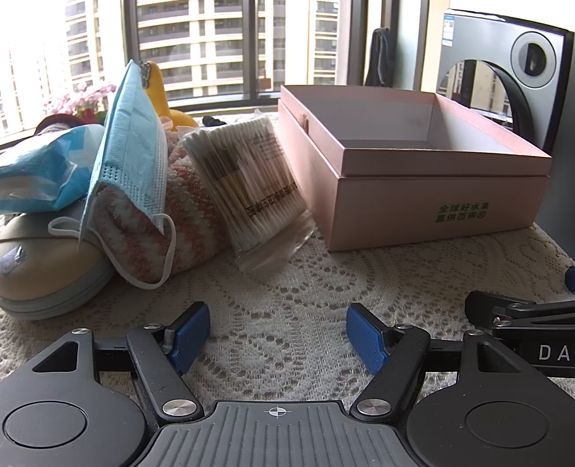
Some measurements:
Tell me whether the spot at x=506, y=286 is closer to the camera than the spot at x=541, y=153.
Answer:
Yes.
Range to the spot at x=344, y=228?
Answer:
198 millimeters.
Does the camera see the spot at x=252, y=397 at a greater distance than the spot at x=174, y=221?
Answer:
No.
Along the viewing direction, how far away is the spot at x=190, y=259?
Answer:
182 millimeters.
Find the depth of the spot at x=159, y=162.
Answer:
174 millimeters.
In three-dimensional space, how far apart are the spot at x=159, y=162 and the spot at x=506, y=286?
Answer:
230 millimeters.
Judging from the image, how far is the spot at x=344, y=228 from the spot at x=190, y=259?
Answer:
93 millimeters.
